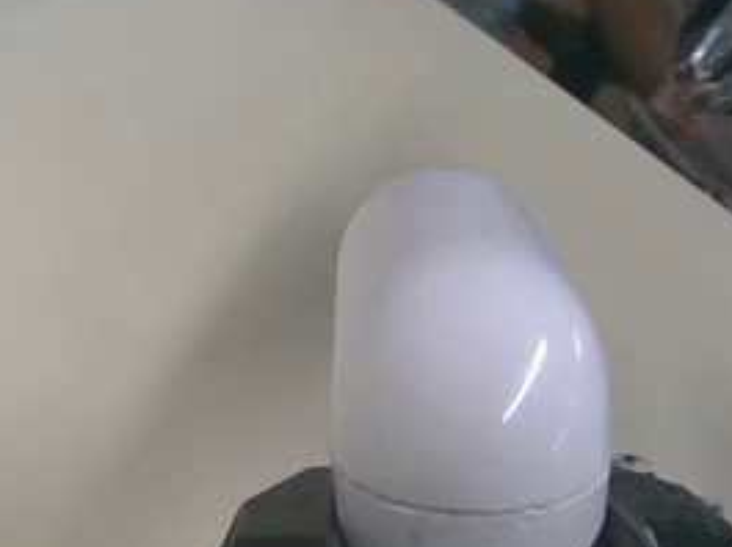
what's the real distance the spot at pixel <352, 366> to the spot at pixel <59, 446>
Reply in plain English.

About 15.5 centimetres, straight-line.

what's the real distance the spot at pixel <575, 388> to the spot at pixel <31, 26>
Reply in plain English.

About 30.2 centimetres, straight-line.

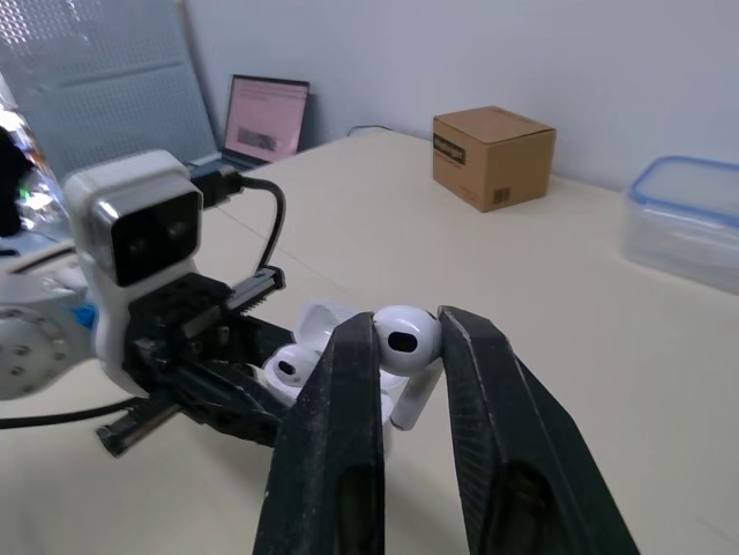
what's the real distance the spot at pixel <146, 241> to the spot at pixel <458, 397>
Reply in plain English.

About 16.1 centimetres, straight-line.

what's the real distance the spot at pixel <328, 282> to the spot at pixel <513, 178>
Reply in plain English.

About 27.3 centimetres, straight-line.

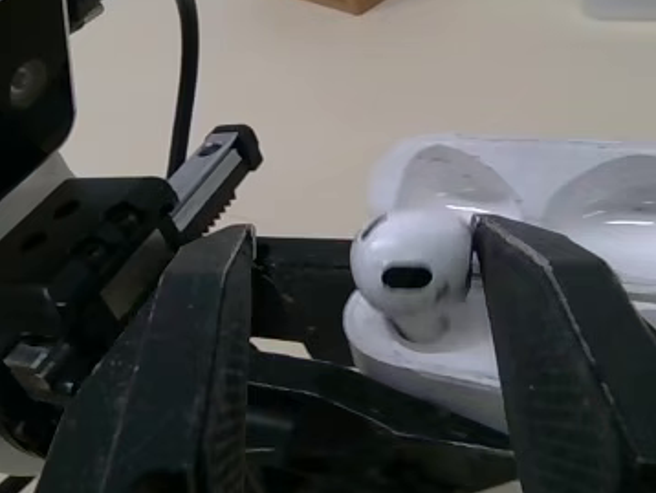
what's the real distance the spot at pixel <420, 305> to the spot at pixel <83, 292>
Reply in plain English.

About 6.6 centimetres, straight-line.

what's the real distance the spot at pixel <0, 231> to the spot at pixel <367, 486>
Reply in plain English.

About 8.9 centimetres, straight-line.

